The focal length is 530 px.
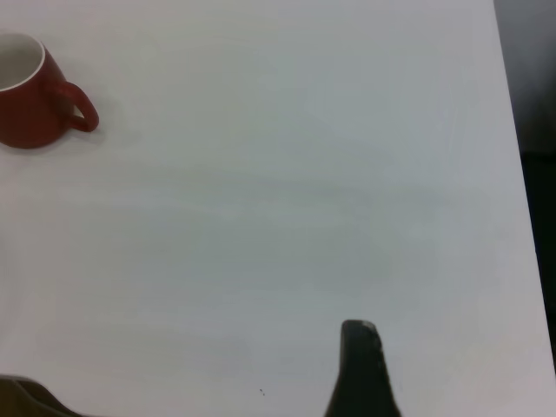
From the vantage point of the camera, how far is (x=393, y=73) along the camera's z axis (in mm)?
612

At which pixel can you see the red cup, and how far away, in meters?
[26, 101], 0.494 meters

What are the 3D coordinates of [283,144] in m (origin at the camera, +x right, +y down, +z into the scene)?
(0.011, -0.073, 0.562)

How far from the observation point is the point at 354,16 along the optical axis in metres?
0.655

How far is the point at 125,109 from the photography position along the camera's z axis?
58.1 cm

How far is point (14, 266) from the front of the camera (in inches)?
19.35

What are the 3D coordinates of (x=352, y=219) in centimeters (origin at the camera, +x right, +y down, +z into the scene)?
(7.8, 0.6, 51.9)

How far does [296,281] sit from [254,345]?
0.228 feet

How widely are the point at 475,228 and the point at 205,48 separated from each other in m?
0.364

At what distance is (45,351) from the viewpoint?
0.454 meters

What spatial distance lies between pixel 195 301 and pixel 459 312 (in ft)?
0.774

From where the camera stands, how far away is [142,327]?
1.526 feet

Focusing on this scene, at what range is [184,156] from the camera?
0.553 meters

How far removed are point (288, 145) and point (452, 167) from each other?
17.1 centimetres

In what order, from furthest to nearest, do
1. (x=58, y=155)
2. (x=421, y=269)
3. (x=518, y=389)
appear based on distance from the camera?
(x=58, y=155) → (x=421, y=269) → (x=518, y=389)

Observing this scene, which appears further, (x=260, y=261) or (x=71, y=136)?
(x=71, y=136)

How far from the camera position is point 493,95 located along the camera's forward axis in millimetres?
597
